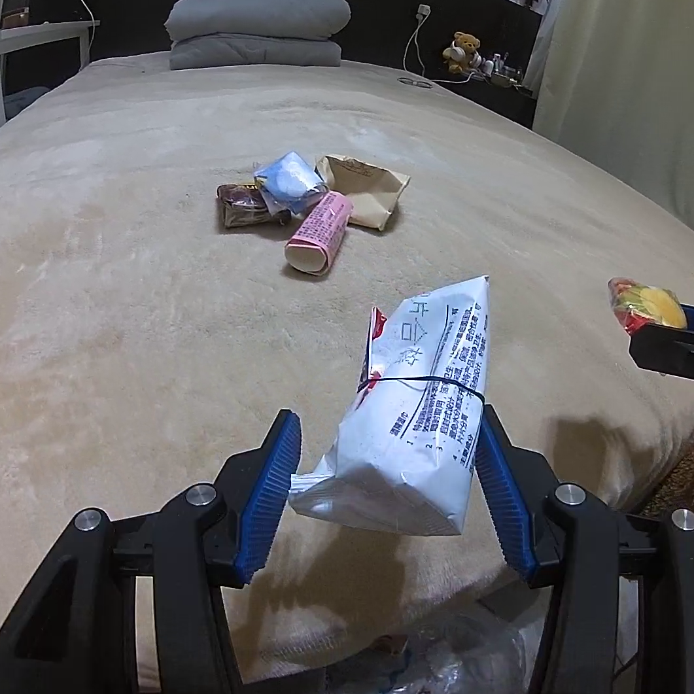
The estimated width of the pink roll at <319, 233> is 30 mm.
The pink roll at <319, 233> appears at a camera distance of 262 mm.
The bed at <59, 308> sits 198 mm from the camera.
